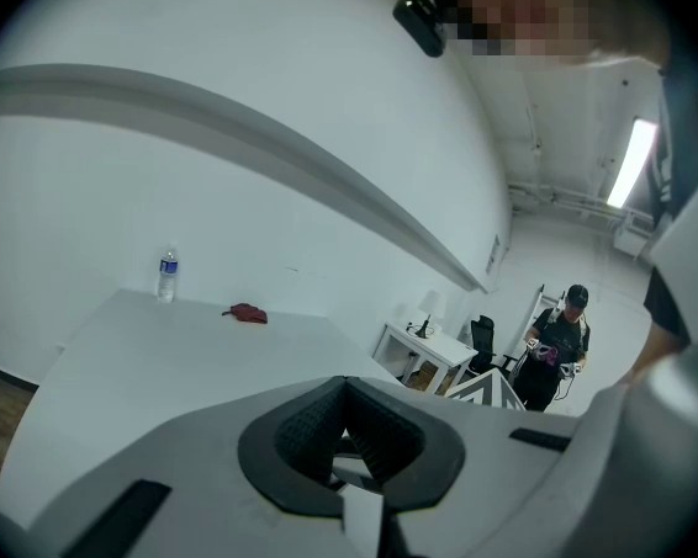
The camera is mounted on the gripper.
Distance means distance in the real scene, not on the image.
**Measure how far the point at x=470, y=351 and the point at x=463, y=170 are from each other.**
133.9 centimetres.

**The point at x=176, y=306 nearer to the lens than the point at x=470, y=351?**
Yes.

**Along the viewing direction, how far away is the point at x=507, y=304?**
245.7 centimetres.

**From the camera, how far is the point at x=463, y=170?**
113.2 centimetres.

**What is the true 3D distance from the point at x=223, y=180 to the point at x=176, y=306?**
45.9 centimetres.

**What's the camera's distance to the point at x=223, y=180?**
51.2 centimetres.

